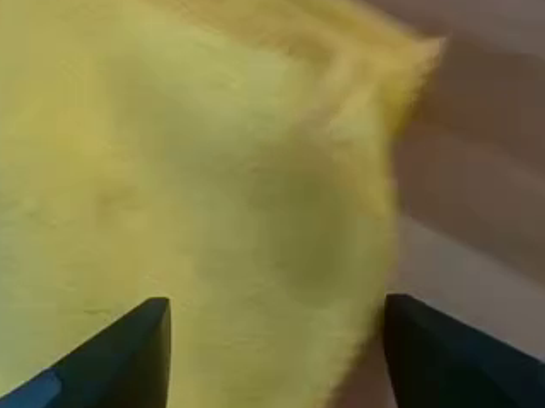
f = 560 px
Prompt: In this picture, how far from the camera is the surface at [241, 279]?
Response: 4.7in

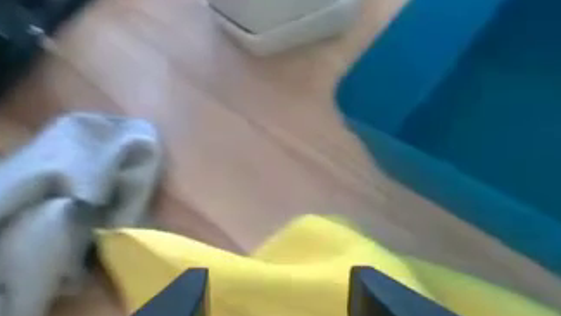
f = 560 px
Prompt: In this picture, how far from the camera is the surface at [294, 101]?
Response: 16.1in

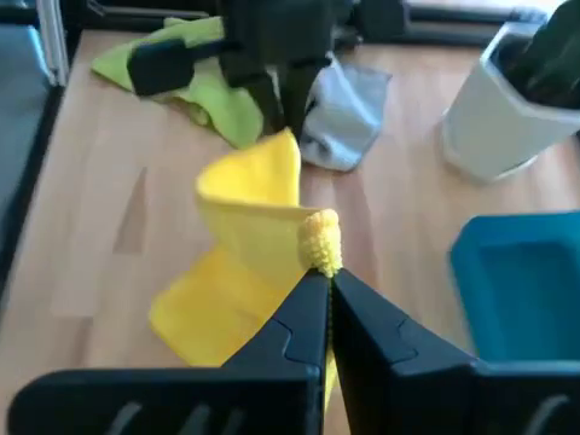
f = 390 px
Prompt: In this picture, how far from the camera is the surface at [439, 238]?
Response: 19.4in

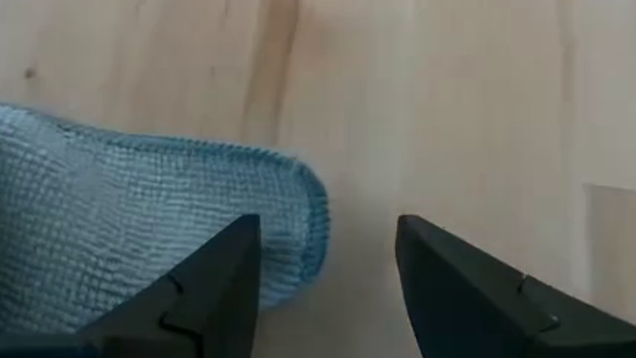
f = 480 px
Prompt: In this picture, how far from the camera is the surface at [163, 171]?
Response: 4.5in

